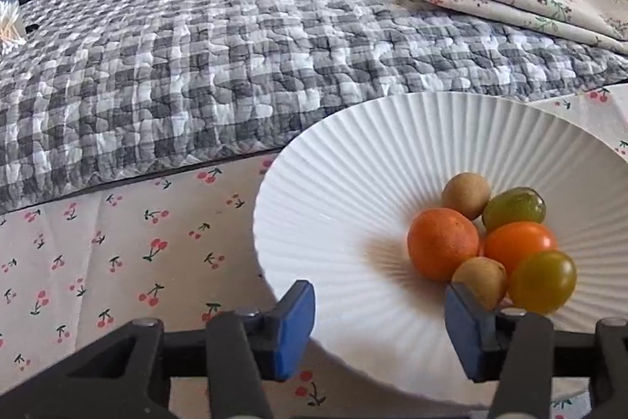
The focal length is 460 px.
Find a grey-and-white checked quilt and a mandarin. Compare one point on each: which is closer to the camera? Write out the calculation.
Grey-and-white checked quilt: pixel (198, 64), depth ~ 33.1 cm
Mandarin: pixel (444, 245), depth ~ 21.9 cm
Compare the depths: 21.9 < 33.1
Closer to the camera: mandarin
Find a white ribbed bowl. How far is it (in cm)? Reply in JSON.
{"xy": [361, 162], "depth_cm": 27.5}
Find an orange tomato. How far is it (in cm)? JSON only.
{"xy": [522, 245], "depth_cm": 21.8}
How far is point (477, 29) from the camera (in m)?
0.38
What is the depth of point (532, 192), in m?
0.24
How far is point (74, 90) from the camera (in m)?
0.31
